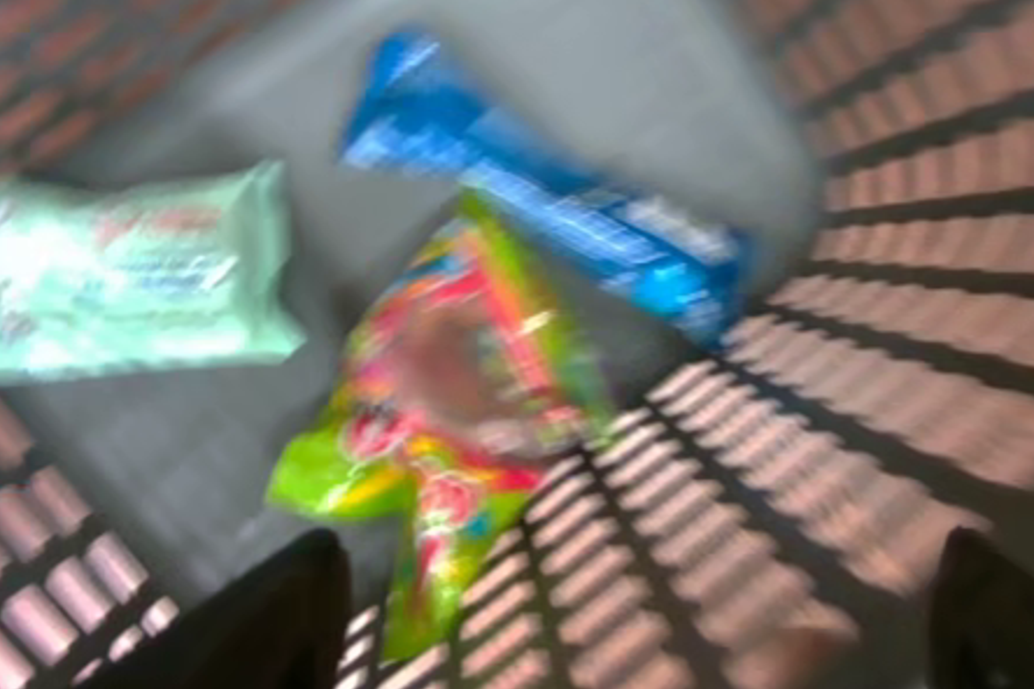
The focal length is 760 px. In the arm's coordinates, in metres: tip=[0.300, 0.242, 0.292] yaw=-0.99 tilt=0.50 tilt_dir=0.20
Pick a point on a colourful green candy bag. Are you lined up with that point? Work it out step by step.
Colourful green candy bag: at (469, 396)
Where the gripper would land: (517, 384)
Error right in the image ≈ -0.020 m
Error up in the image ≈ -0.005 m
Image right, in the arm's axes = (cos(yaw), sin(yaw)) = (cos(-0.99), sin(-0.99)) = (0.549, -0.836)
Image up, in the arm's axes = (-sin(yaw), cos(yaw)) = (0.836, 0.549)
Move = error right * image right + error up * image up = -0.020 * (0.549, -0.836) + (-0.005) * (0.836, 0.549) = (-0.015, 0.014) m
New position = tip + move = (0.300, 0.242) + (-0.015, 0.014) = (0.285, 0.256) m
Distance to move = sqrt((-0.015)^2 + 0.014^2) = 0.021 m
Lined up (within 0.02 m)? 0.021 >= 0.02, so no
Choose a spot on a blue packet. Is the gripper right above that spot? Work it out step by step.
Blue packet: at (431, 129)
Where the gripper would land: (517, 384)
Error right in the image ≈ -0.038 m
Error up in the image ≈ 0.111 m
Image right, in the arm's axes = (cos(yaw), sin(yaw)) = (cos(-0.99), sin(-0.99)) = (0.549, -0.836)
Image up, in the arm's axes = (-sin(yaw), cos(yaw)) = (0.836, 0.549)
Move = error right * image right + error up * image up = -0.038 * (0.549, -0.836) + 0.111 * (0.836, 0.549) = (0.072, 0.093) m
New position = tip + move = (0.300, 0.242) + (0.072, 0.093) = (0.372, 0.335) m
Distance to move = sqrt(0.072^2 + 0.093^2) = 0.118 m
Lined up (within 0.02 m)? 0.118 >= 0.02, so no
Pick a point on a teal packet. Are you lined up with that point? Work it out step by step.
Teal packet: at (91, 282)
Where the gripper would land: (517, 384)
Error right in the image ≈ -0.171 m
Error up in the image ≈ 0.040 m
Image right, in the arm's axes = (cos(yaw), sin(yaw)) = (cos(-0.99), sin(-0.99)) = (0.549, -0.836)
Image up, in the arm's axes = (-sin(yaw), cos(yaw)) = (0.836, 0.549)
Move = error right * image right + error up * image up = -0.171 * (0.549, -0.836) + 0.040 * (0.836, 0.549) = (-0.060, 0.165) m
New position = tip + move = (0.300, 0.242) + (-0.060, 0.165) = (0.240, 0.407) m
Distance to move = sqrt((-0.060)^2 + 0.165^2) = 0.176 m
Lined up (within 0.02 m)? 0.176 >= 0.02, so no
